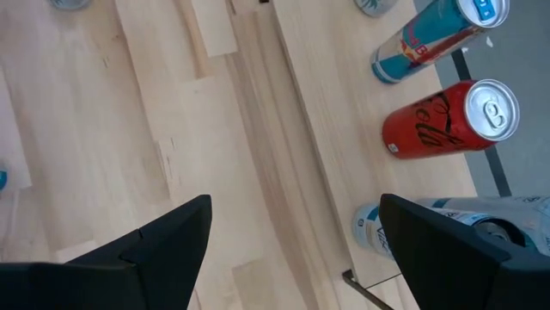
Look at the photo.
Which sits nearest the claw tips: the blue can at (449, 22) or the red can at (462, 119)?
Should be the red can.
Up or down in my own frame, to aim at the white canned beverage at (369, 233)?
Down.
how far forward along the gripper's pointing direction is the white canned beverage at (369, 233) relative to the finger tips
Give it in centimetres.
Estimated 15.1 cm.
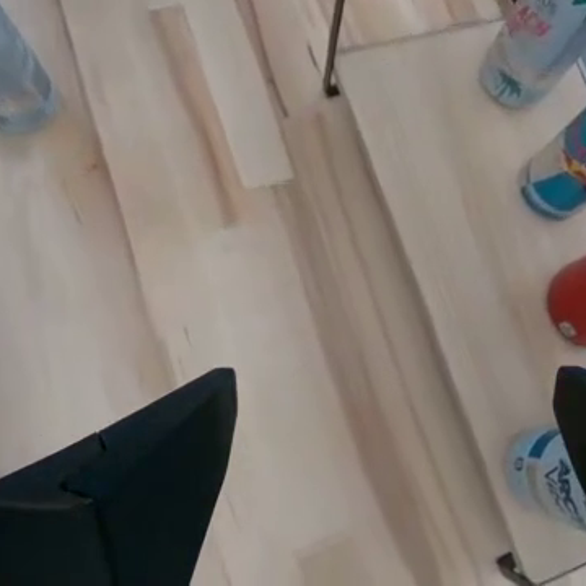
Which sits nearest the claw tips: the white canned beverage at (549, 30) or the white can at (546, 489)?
Should be the white can.
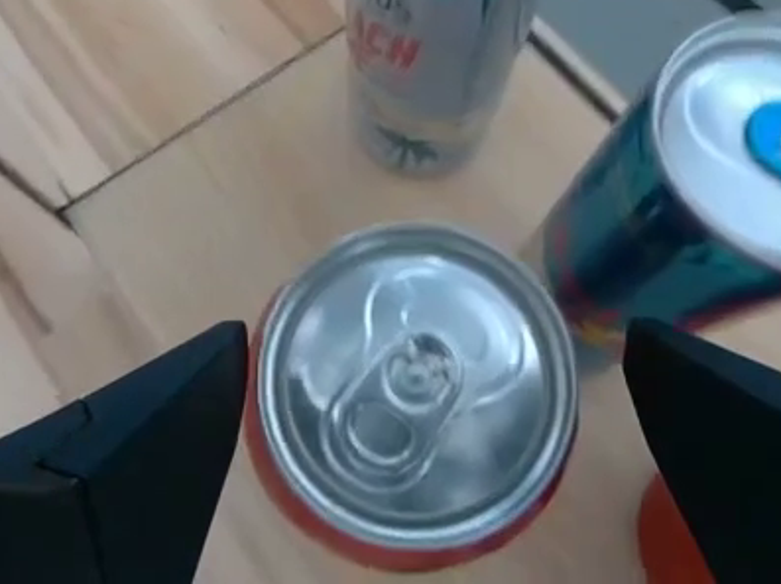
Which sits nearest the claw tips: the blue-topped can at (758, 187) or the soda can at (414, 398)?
Should be the soda can.
